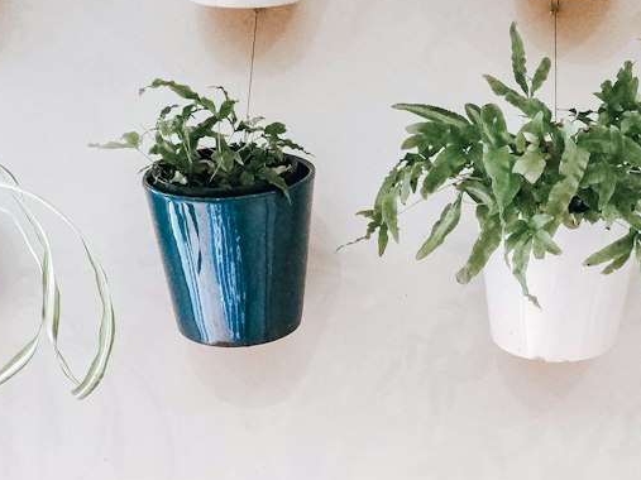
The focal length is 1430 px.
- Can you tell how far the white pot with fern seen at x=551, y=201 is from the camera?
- 1.05 meters.
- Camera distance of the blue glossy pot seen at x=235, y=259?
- I'd estimate 1.11 meters.
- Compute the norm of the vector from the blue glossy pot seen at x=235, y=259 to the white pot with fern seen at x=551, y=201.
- My estimate is 0.25 meters.
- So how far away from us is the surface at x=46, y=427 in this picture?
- Close to 1.31 meters.
